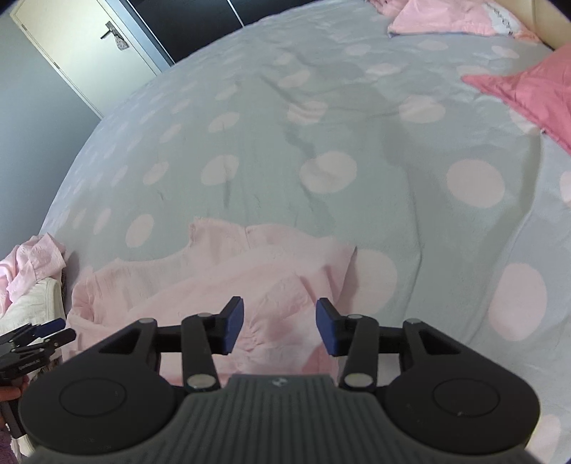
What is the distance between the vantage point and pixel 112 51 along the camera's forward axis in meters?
1.530

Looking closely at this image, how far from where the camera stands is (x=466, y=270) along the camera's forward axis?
0.663 ft

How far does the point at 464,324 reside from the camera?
181 millimetres

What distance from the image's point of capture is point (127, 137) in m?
0.747

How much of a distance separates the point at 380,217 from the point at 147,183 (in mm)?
456

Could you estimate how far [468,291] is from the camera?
7.58 inches

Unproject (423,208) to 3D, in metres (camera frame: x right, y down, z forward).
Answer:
(0.147, -0.033, 0.249)

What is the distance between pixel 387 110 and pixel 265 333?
1.135 feet

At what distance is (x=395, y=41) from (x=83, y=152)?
4.619ft

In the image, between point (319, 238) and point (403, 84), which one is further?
point (403, 84)

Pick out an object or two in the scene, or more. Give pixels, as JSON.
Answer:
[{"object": "door", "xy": [74, 46]}]

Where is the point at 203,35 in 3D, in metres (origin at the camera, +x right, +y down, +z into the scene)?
(-0.647, -1.696, 1.669)

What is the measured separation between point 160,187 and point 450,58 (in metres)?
0.632

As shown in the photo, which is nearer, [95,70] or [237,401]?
[237,401]

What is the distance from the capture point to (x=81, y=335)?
0.306m

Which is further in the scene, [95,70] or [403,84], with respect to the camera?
[95,70]

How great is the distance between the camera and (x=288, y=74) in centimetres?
50.9

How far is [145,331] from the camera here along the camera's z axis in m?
0.079
